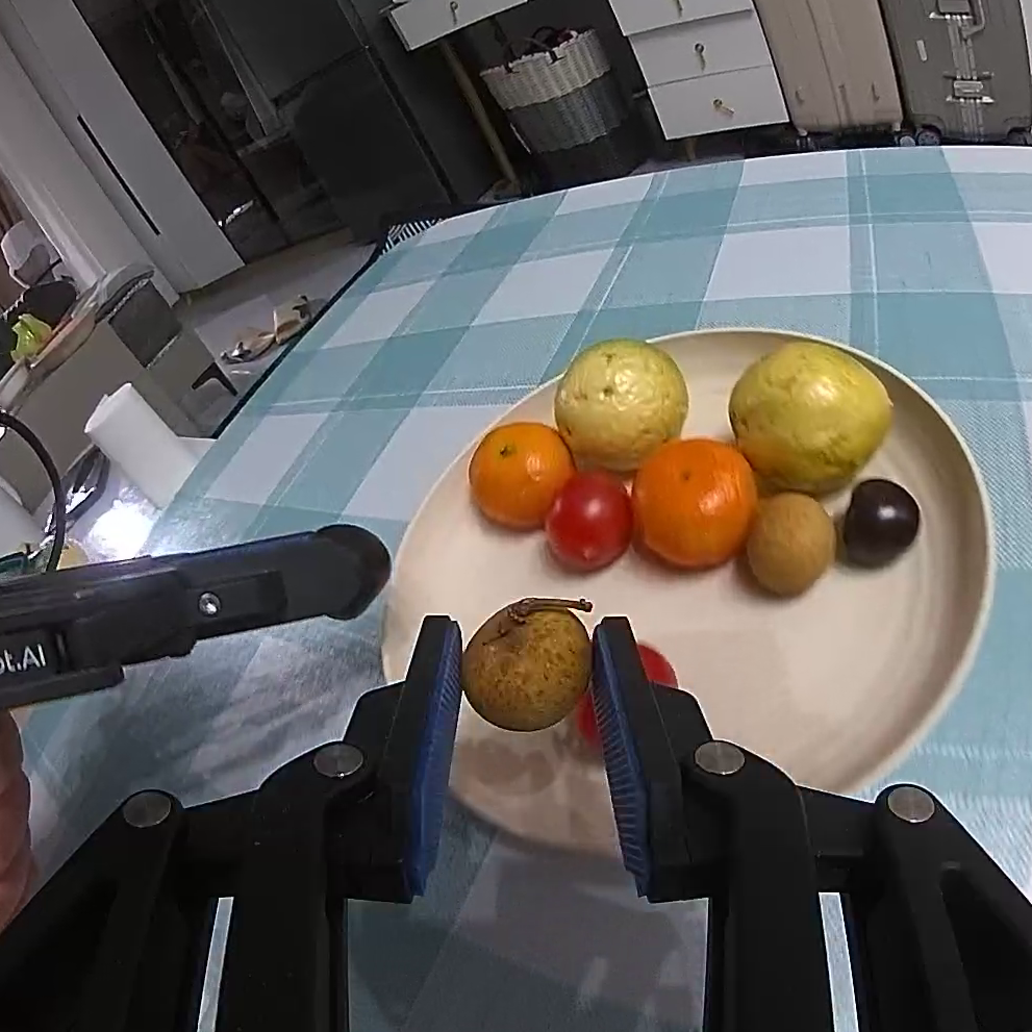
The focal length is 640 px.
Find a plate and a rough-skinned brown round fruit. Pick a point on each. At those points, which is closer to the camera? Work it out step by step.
Plate: pixel (826, 681), depth ≈ 15.7 cm
Rough-skinned brown round fruit: pixel (525, 672), depth ≈ 11.0 cm
Comparison: 11.0 < 15.7
Closer to the camera: rough-skinned brown round fruit
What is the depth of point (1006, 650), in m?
0.138
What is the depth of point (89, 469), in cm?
81.2
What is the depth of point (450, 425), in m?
0.325
